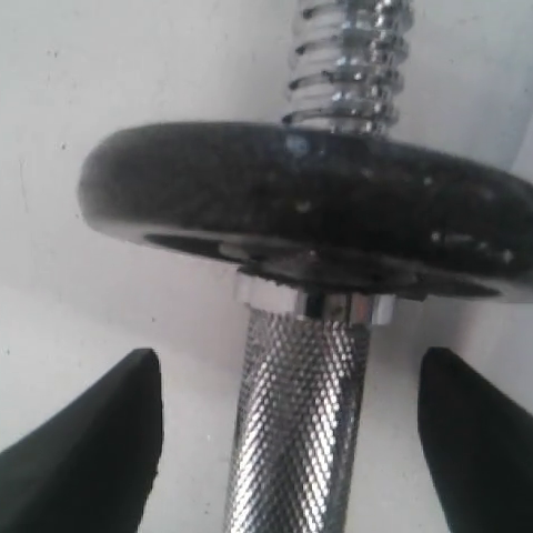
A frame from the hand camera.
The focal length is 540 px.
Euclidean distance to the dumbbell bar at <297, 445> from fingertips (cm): 2.0
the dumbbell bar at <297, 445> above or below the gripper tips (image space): below
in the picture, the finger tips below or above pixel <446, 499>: above
